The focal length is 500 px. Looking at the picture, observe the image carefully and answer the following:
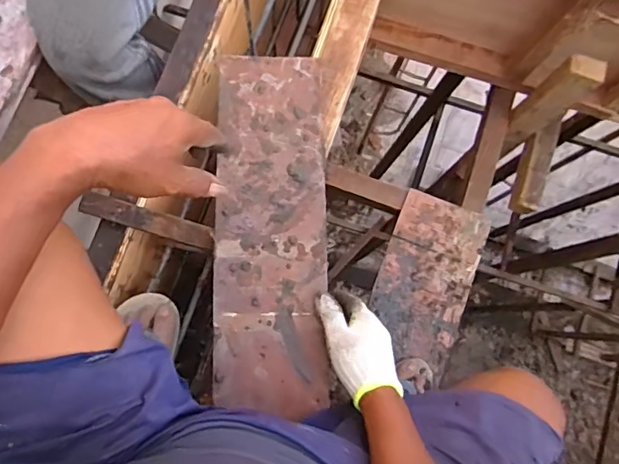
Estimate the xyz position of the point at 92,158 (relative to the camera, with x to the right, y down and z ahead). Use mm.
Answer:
(-146, -49, 327)

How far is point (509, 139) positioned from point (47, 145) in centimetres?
115.8

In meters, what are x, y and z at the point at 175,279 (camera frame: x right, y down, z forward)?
(-0.237, 0.085, 0.865)

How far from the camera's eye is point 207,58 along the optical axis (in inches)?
29.94

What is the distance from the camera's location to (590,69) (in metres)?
0.99

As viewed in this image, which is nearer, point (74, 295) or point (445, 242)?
point (74, 295)

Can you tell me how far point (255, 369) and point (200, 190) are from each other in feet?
0.94

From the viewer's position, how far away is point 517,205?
3.806 ft

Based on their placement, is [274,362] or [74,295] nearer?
[74,295]

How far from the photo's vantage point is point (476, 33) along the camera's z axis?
121.5 cm

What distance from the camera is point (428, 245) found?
3.706ft

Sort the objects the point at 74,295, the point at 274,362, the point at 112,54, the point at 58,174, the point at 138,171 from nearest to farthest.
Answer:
the point at 58,174 < the point at 138,171 < the point at 74,295 < the point at 274,362 < the point at 112,54

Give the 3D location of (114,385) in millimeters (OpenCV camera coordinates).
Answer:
(-161, 127, 402)

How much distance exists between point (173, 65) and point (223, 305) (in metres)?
0.38

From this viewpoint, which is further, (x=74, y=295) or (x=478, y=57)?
(x=478, y=57)

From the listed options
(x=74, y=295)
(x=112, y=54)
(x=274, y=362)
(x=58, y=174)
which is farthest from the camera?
(x=112, y=54)

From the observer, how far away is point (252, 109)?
0.68 m

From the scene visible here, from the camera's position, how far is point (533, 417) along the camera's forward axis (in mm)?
589

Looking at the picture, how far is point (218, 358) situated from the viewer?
617 millimetres

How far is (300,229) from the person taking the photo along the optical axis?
0.66 m

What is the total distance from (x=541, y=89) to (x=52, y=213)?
105.3 cm

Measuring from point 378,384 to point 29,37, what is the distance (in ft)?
2.19

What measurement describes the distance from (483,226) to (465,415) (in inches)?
23.93
